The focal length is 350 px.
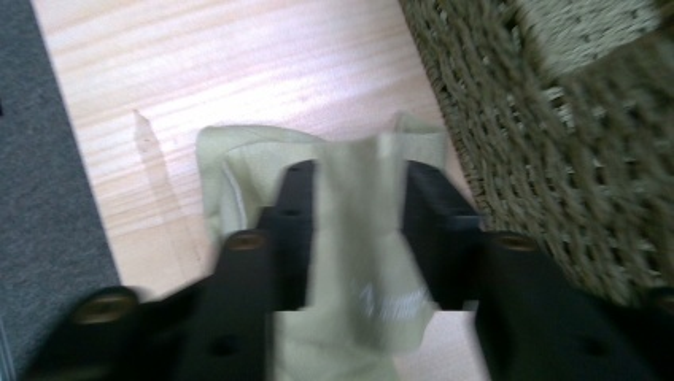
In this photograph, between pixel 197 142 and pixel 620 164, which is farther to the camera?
pixel 197 142

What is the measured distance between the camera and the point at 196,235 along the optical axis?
0.520ft

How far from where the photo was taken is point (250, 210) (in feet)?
0.490

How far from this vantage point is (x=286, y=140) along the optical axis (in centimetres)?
16.1

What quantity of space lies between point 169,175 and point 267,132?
0.050 meters

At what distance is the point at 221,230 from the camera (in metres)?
0.156

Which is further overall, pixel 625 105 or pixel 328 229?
pixel 328 229

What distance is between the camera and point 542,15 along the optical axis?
92 millimetres

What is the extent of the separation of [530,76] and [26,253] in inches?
39.98

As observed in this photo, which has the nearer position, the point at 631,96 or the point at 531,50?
the point at 631,96

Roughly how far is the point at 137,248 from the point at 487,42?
0.167 metres

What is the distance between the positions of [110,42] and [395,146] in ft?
0.473

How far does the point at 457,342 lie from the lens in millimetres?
160

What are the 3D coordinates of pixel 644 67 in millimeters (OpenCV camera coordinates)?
(64, -26, 71)

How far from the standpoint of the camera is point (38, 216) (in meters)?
0.772

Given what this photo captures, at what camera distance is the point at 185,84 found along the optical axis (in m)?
0.164

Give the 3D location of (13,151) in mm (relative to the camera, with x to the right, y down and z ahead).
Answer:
(-739, -90, 782)

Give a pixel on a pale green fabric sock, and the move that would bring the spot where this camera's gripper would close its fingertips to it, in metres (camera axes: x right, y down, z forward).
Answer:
(355, 238), offset (-0.002, 0.019, 0.041)
